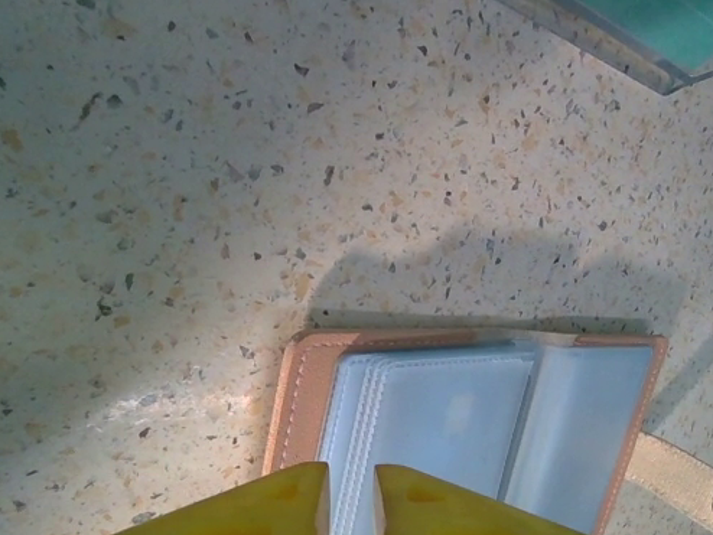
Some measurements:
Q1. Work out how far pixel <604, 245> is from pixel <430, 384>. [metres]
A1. About 0.086 m.

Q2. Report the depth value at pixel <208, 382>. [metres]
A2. I'd say 0.117 m.

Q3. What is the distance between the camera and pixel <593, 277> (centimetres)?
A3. I'd say 18.5 cm.

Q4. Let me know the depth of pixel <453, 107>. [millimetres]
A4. Depth: 136 mm.

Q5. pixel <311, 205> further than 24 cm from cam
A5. No.

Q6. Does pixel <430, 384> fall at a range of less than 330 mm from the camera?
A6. Yes.

